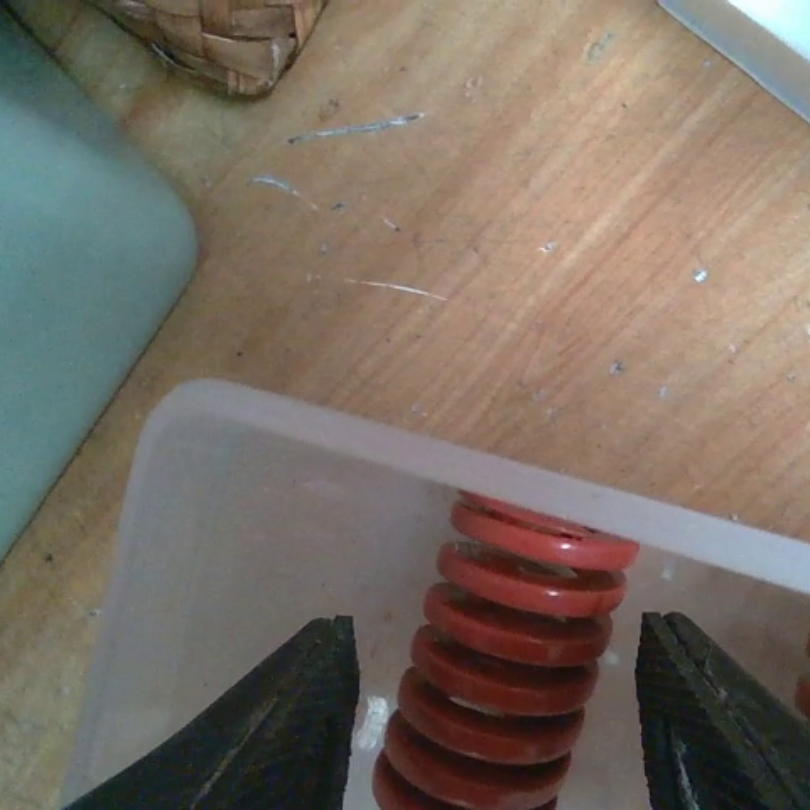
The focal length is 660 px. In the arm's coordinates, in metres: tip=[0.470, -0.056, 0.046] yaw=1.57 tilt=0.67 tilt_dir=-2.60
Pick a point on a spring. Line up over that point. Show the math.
Spring: pixel (498, 684)
Going straight down, the gripper lands at: (493, 644)
Gap right in the image: about 0.002 m
Gap up in the image: about -0.005 m
Image right, in the arm's axes = (cos(yaw), sin(yaw)) = (cos(1.57), sin(1.57)) = (0.001, 1.000)
Image up, in the arm's axes = (-sin(yaw), cos(yaw)) = (-1.000, 0.001)
Move = gap right * image right + gap up * image up = 0.002 * (0.001, 1.000) + (-0.005) * (-1.000, 0.001) = (0.005, 0.002) m
Target = tip + move = (0.470, -0.056) + (0.005, 0.002) = (0.475, -0.054) m
Distance to move = sqrt(0.005^2 + 0.002^2) = 0.005 m
Lined up to begin with (within 0.02 m)? 0.005 < 0.02, so yes
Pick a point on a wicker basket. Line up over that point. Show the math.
Wicker basket: pixel (235, 43)
Going straight down, the gripper lands at: (493, 644)
Gap right in the image: about -0.058 m
Gap up in the image: about 0.114 m
Image right, in the arm's axes = (cos(yaw), sin(yaw)) = (cos(1.57), sin(1.57)) = (0.001, 1.000)
Image up, in the arm's axes = (-sin(yaw), cos(yaw)) = (-1.000, 0.001)
Move = gap right * image right + gap up * image up = -0.058 * (0.001, 1.000) + 0.114 * (-1.000, 0.001) = (-0.114, -0.058) m
Target = tip + move = (0.470, -0.056) + (-0.114, -0.058) = (0.356, -0.114) m
Distance to move = sqrt((-0.114)^2 + (-0.058)^2) = 0.128 m
Lined up to begin with (within 0.02 m)? 0.128 >= 0.02, so no
